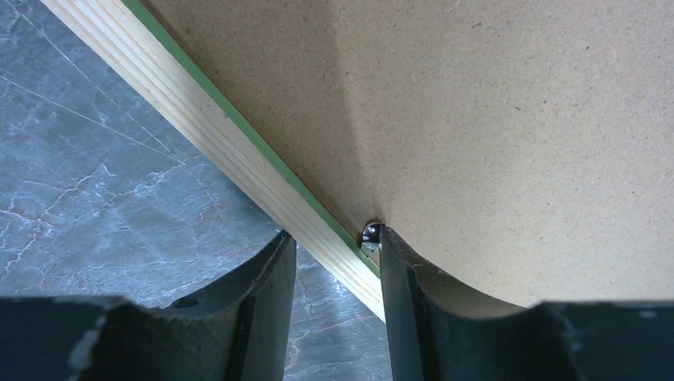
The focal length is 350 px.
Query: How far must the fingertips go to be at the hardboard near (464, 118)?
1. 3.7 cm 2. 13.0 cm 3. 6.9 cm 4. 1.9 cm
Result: 3.
